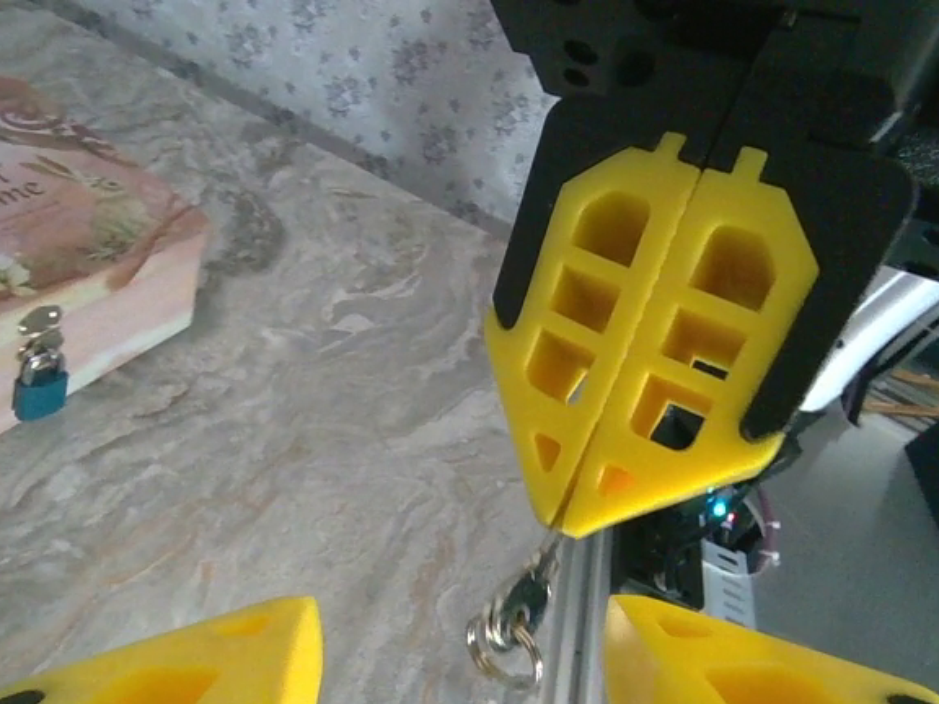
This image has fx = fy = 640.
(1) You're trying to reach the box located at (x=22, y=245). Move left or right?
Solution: left
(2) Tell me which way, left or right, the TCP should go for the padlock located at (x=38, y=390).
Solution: left
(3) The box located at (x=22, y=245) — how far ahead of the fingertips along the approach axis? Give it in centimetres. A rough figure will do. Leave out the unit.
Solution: 25
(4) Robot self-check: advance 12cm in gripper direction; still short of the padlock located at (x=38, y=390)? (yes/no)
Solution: yes
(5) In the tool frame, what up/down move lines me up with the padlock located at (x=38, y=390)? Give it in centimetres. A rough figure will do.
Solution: 7 down
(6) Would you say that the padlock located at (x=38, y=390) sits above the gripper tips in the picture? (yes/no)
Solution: yes
